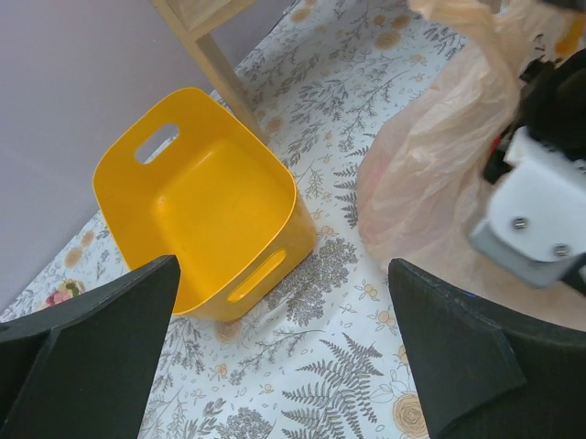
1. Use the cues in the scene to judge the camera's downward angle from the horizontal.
Roughly 57 degrees
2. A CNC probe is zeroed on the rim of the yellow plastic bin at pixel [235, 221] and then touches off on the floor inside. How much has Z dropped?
Roughly 11.0 cm
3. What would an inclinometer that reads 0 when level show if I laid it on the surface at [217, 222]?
Roughly 0 degrees
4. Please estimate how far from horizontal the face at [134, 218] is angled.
Roughly 85 degrees
